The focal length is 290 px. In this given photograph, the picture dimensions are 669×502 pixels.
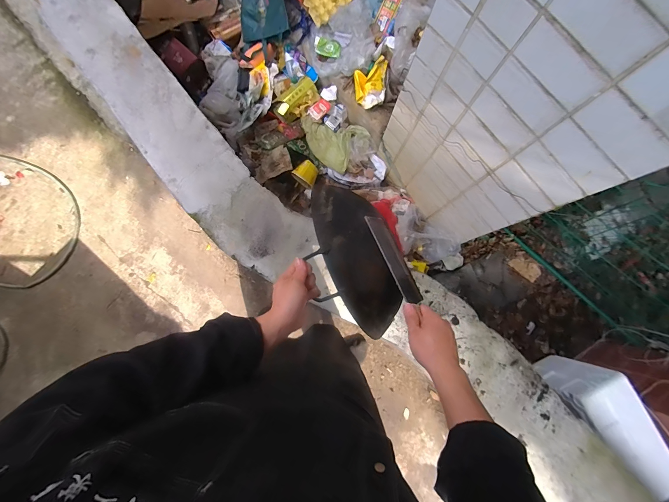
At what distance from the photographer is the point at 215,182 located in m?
0.994

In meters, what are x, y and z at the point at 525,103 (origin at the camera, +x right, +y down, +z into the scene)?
(0.504, -0.388, 0.769)

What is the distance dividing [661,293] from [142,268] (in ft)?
9.212

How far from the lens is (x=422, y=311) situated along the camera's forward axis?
525 mm

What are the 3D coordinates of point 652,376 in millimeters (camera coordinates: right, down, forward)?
(1339, 528, 1228)

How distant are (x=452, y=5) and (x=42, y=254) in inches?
80.32

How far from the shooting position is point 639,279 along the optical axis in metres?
1.617

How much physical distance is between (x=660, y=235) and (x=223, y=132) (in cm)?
258.3

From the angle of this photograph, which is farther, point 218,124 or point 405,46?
point 218,124

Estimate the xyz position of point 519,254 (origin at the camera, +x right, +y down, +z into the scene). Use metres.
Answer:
(1.025, 0.019, 1.617)

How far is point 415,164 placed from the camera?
1.403 m

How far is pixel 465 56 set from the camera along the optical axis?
0.822 metres

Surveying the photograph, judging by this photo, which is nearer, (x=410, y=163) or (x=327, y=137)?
(x=410, y=163)

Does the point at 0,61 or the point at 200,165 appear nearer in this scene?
the point at 200,165

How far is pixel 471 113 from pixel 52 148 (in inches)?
83.85

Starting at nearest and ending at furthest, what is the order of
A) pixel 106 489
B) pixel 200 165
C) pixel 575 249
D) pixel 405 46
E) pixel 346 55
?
1. pixel 106 489
2. pixel 200 165
3. pixel 405 46
4. pixel 346 55
5. pixel 575 249

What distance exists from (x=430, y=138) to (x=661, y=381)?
1.335m

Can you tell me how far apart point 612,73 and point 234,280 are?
5.060 ft

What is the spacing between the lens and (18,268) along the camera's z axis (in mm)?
1483

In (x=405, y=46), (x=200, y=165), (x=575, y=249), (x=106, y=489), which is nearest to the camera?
(x=106, y=489)

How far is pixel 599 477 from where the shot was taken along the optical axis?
0.886 m

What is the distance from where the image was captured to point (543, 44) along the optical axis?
0.655m

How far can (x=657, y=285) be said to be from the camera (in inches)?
63.58
